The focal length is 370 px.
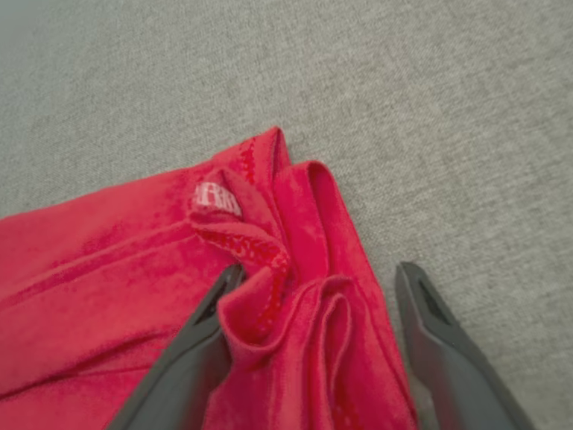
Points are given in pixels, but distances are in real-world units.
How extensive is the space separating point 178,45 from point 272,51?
5.1 cm

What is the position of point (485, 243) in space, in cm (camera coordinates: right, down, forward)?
(4.9, 0.7, 8.6)

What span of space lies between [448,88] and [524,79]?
0.02m

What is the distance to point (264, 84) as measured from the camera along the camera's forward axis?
0.446 feet

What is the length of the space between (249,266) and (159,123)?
8.0 centimetres

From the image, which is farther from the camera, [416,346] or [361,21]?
[361,21]

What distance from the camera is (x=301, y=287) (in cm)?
9.4

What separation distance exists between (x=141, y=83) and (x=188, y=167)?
6.5 centimetres

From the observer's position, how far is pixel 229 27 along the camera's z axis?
0.16 m

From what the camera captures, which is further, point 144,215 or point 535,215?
point 144,215

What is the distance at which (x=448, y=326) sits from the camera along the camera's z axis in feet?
0.24

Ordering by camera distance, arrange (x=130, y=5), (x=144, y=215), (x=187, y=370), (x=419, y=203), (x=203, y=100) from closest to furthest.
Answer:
(x=187, y=370) → (x=419, y=203) → (x=144, y=215) → (x=203, y=100) → (x=130, y=5)

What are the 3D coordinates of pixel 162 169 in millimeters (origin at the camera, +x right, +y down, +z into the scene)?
(-44, -16, 137)

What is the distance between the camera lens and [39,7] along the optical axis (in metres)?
0.28

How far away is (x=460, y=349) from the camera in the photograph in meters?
0.07

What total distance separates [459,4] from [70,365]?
0.539 ft

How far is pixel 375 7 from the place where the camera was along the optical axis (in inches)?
5.24

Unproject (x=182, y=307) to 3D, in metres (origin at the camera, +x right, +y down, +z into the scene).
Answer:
(-0.029, 0.026, 0.105)

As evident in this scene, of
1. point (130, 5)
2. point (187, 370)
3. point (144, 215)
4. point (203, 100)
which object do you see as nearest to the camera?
point (187, 370)

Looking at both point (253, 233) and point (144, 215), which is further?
point (144, 215)

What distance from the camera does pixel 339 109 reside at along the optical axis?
0.391 ft

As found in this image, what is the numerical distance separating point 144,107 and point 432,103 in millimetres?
113

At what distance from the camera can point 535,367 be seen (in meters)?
0.07
